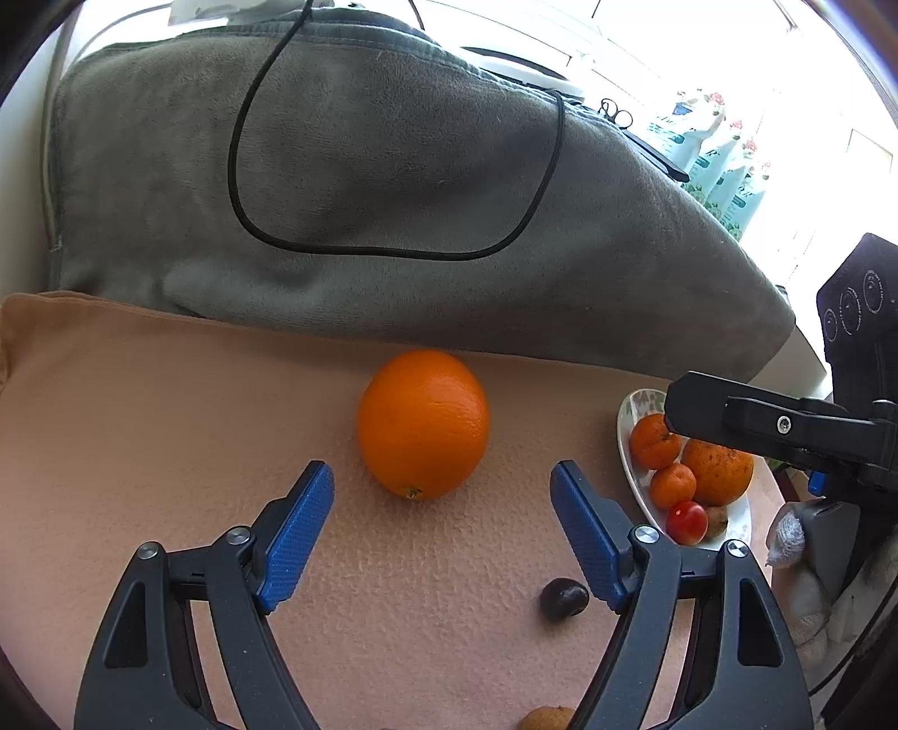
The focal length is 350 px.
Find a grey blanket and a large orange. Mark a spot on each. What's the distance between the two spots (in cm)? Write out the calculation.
Grey blanket: at (375, 138), depth ≈ 13.1 cm
Large orange: at (422, 424), depth ≈ 14.2 cm
Offset across the image ≈ 13.3 cm
Depth offset = 14.2 - 13.1 = 1.1 cm
Straight-line distance = √(offset across the image² + depth offset²) = √(13.3² + 1.1²) = 13.3 cm
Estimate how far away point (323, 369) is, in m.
0.205
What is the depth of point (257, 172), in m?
0.131
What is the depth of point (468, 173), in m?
0.158
